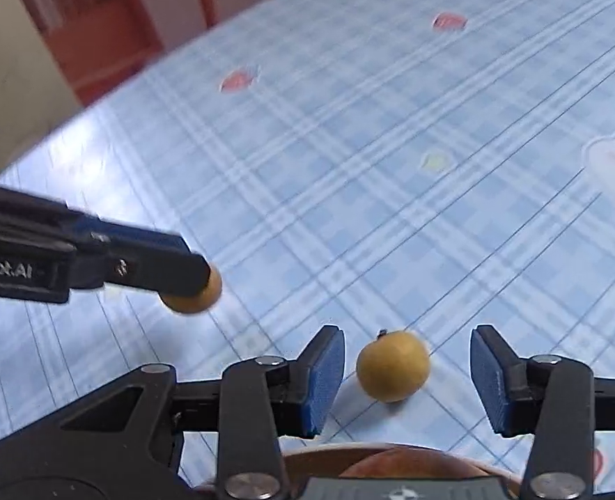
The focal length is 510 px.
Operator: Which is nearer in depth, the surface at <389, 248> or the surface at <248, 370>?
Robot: surface at <248, 370>
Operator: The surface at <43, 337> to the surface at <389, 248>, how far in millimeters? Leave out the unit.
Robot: 194
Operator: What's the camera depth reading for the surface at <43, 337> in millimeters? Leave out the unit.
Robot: 260
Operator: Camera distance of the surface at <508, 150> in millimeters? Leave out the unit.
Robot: 246
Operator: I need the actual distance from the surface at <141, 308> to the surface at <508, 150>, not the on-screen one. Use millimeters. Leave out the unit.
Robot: 202
